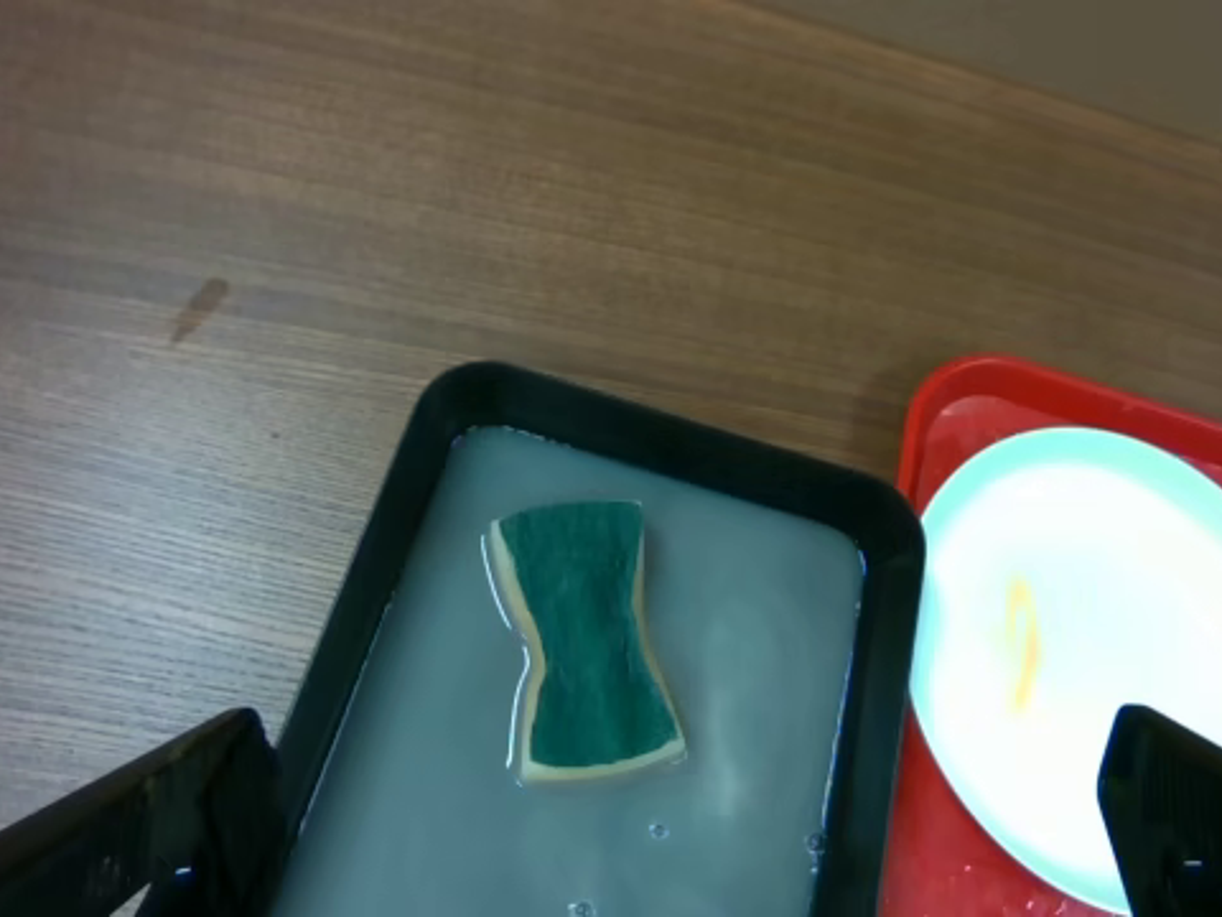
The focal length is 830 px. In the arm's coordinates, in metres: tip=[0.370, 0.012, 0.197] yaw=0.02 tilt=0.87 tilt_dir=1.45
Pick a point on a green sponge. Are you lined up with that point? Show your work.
Green sponge: at (596, 724)
Where the gripper would land, going straight down: (583, 791)
Gap right in the image ≈ 0.002 m
Gap up in the image ≈ 0.020 m
Image right, in the arm's axes = (cos(yaw), sin(yaw)) = (cos(0.02), sin(0.02)) = (1.000, 0.020)
Image up, in the arm's axes = (-sin(yaw), cos(yaw)) = (-0.020, 1.000)
Move = gap right × image right + gap up × image up = 0.002 × (1.000, 0.020) + 0.020 × (-0.020, 1.000) = (0.002, 0.020) m
Target = tip + move = (0.370, 0.012) + (0.002, 0.020) = (0.372, 0.032) m
Distance to move = √(0.002² + 0.020²) = 0.02010 m
Lined up (within 0.02 m)? 0.02010 ≥ 0.02, so no
